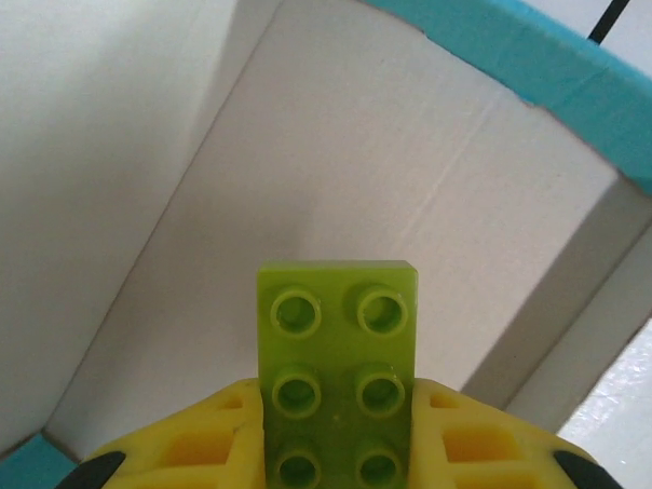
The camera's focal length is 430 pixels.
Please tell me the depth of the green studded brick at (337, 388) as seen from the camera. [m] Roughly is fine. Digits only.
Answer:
0.08
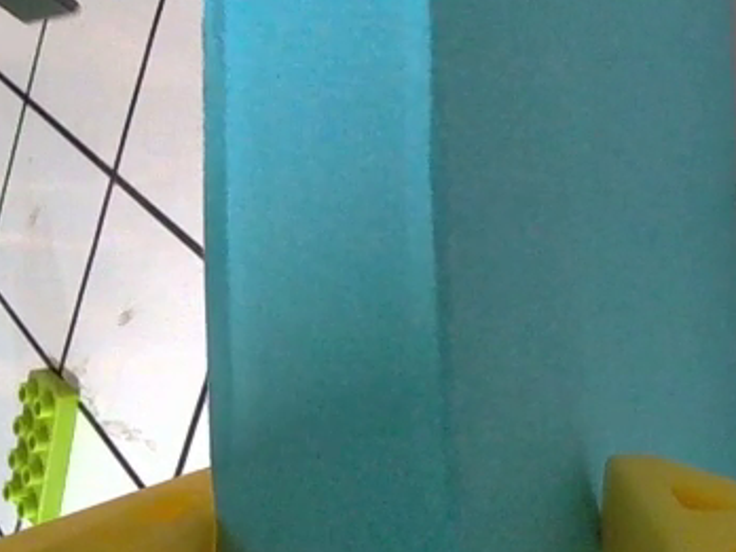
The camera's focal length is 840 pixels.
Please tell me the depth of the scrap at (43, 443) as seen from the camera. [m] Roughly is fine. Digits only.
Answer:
0.38
